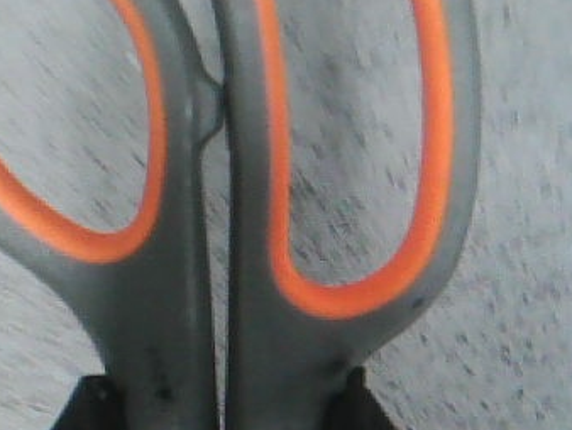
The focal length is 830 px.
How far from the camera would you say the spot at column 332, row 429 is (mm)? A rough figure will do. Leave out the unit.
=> 104
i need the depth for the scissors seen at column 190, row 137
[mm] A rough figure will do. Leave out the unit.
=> 103
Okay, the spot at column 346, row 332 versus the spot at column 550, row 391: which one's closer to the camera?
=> spot at column 346, row 332
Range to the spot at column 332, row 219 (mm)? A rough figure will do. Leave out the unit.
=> 241
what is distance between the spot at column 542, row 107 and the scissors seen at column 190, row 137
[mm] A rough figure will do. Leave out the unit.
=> 149
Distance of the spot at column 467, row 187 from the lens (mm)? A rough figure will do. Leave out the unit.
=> 110
